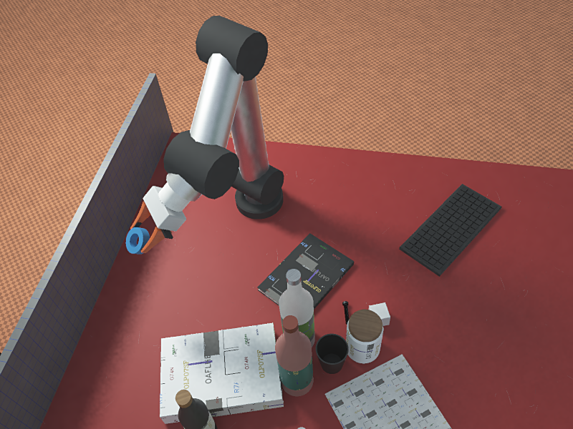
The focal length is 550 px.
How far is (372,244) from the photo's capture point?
151.2 centimetres

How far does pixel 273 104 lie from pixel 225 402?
1.967 metres

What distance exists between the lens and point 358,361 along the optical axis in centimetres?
129.8

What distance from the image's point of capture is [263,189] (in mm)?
1487

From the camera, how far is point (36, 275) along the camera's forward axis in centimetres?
233.3

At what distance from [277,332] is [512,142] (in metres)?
1.800

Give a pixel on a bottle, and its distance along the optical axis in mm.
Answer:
[298,304], 1169 mm

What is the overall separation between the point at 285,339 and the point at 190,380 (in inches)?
11.79

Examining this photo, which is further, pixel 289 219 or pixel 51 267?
pixel 289 219

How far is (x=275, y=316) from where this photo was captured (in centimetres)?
139.7

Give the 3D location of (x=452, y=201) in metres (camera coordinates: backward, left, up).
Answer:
(-1.566, -0.472, 0.038)

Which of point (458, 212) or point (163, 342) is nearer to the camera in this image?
point (163, 342)

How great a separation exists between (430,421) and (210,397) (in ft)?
1.604

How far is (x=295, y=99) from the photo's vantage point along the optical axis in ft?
9.577

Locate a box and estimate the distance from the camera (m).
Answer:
(221, 371), 1.263 m

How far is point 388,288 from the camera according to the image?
4.679 ft

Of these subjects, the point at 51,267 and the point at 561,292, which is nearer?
the point at 51,267

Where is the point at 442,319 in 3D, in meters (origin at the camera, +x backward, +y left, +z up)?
(-1.365, -0.387, -0.260)

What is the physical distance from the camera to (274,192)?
61.11 inches
